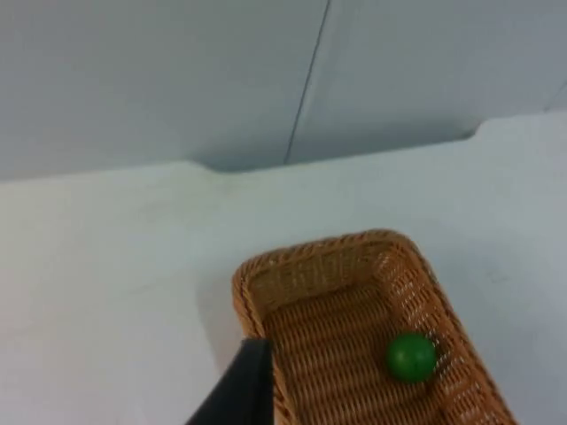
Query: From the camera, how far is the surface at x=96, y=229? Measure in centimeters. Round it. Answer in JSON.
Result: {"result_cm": 56}
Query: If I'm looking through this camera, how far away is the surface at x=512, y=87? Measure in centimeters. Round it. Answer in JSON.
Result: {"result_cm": 76}
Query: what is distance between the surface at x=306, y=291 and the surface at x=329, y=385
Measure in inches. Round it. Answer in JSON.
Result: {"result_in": 4}
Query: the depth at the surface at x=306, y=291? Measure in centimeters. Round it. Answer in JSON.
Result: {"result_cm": 54}
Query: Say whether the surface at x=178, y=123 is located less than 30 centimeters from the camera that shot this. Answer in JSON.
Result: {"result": false}
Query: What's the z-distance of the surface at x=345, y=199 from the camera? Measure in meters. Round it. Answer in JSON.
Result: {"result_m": 0.65}
